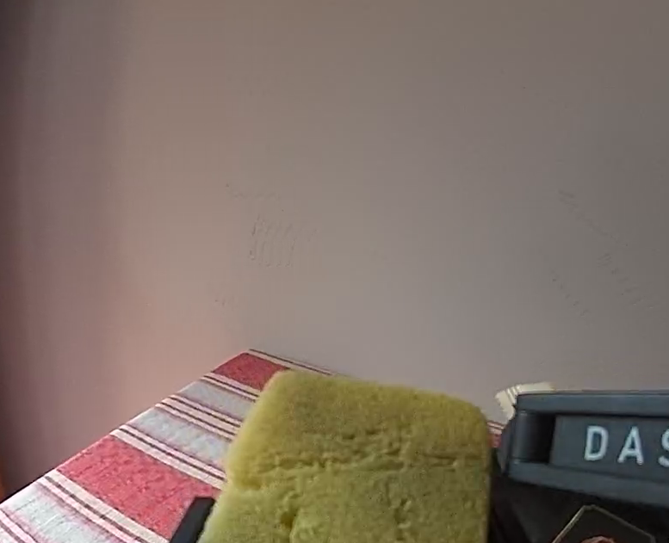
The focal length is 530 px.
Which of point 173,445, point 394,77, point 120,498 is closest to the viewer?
point 120,498

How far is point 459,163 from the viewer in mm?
375

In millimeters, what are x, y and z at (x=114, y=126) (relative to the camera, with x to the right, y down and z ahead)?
(-222, -156, 499)

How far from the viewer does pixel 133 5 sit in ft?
1.525

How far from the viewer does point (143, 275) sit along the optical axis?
520 mm

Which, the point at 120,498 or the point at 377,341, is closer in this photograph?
the point at 120,498

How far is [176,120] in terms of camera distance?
18.39 inches

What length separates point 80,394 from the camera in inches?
24.08

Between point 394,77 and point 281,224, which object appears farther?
point 281,224

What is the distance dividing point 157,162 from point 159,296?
135 millimetres

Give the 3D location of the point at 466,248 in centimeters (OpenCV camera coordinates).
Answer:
(9.7, -1.9, 38.4)

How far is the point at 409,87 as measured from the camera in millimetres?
378

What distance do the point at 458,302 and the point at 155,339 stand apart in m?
0.317

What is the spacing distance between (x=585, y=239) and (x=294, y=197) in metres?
0.229

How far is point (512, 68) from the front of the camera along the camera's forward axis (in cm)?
34.5

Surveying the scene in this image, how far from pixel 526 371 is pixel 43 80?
59.4 centimetres

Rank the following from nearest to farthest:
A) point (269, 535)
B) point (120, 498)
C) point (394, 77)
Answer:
point (269, 535), point (120, 498), point (394, 77)

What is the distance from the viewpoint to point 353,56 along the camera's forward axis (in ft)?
1.282

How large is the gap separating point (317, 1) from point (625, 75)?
23.9 cm

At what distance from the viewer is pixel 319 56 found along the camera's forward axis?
40.2cm

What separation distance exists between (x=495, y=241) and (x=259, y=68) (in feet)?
0.784

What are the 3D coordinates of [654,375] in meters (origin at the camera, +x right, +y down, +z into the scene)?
(0.239, 0.068, 0.338)

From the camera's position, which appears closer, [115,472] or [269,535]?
[269,535]
